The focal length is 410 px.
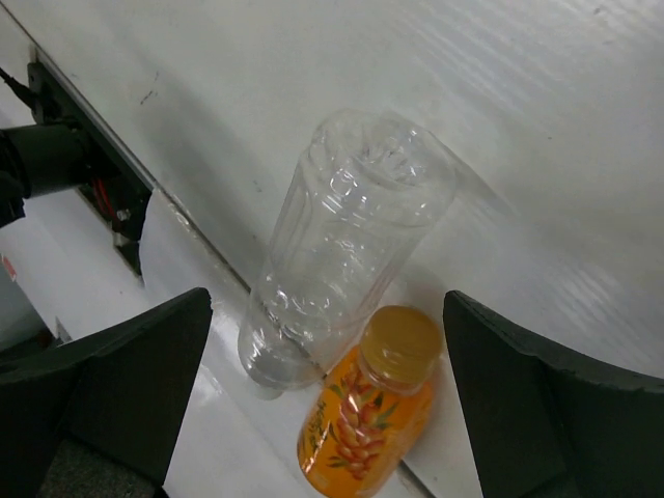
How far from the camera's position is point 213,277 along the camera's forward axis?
1.118 ft

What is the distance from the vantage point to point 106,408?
8.5cm

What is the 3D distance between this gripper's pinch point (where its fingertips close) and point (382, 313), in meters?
0.071

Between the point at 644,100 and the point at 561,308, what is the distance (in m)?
0.087

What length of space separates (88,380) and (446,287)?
0.165 m

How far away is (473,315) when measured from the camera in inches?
4.60

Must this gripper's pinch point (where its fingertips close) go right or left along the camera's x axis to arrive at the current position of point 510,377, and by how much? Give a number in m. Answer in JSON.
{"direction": "right", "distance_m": 0.044}

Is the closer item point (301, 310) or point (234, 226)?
point (301, 310)

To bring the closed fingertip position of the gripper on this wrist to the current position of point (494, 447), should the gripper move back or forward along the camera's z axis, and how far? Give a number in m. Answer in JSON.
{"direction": "back", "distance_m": 0.049}

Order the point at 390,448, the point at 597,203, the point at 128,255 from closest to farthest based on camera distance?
1. the point at 597,203
2. the point at 390,448
3. the point at 128,255

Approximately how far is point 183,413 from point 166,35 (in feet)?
0.820

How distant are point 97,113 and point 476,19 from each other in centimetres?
35.3

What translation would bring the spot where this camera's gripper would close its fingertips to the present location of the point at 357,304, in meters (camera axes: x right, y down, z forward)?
(0.015, 0.014, 0.085)

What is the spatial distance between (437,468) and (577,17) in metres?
0.256

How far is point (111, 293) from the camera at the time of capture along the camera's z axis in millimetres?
519

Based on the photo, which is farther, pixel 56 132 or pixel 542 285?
pixel 56 132

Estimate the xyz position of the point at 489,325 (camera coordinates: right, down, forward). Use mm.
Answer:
(39, 21, 106)

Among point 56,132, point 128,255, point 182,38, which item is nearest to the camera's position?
point 182,38

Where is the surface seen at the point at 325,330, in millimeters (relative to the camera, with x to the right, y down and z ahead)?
(-9, 48, 232)

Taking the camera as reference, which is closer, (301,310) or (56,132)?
(301,310)

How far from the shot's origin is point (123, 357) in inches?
3.58

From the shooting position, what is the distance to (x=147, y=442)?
103 millimetres

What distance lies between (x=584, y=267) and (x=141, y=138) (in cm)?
33.2

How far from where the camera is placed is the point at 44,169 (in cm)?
34.2

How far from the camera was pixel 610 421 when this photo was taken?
0.188ft

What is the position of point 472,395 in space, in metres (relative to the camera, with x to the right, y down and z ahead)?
(0.038, 0.043, 0.117)

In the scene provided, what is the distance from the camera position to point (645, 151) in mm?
139
